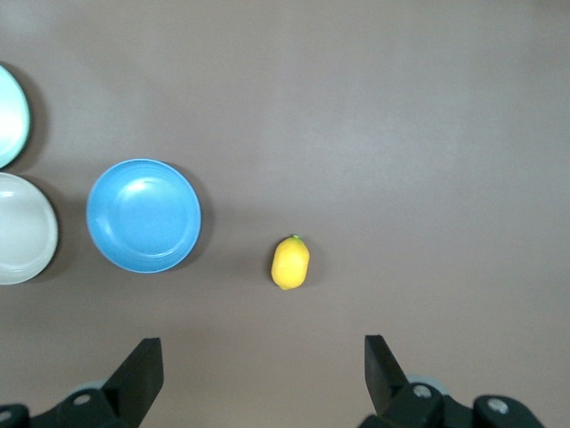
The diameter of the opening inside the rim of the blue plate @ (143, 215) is 18.9 cm.
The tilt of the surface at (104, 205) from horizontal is 23°.
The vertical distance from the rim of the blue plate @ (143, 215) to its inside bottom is 1.6 cm.
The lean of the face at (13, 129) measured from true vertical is 85°.
